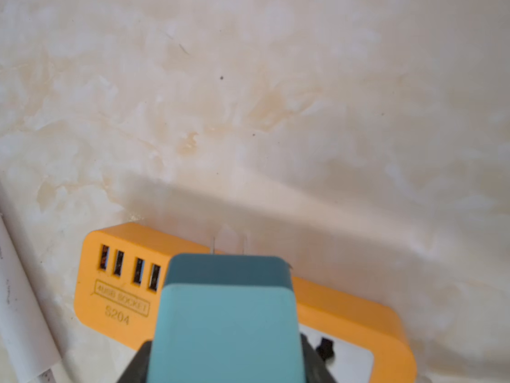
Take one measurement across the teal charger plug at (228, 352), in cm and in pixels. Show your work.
True span: about 3.8 cm
Endpoints: (151, 350), (301, 355)
Apparent span = sqrt((301 - 151)^2 + (355 - 350)^2) = 150 px
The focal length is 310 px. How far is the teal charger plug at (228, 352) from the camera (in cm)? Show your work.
Depth = focal length * true span / apparent span = 310 * 3.8 / 150 = 7.9 cm
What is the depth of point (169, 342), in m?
0.08
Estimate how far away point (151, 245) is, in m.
0.15
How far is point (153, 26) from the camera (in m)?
0.18
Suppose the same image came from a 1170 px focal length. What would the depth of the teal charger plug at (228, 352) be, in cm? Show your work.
Depth = focal length * true span / apparent span = 1170 * 3.8 / 150 = 29.6 cm
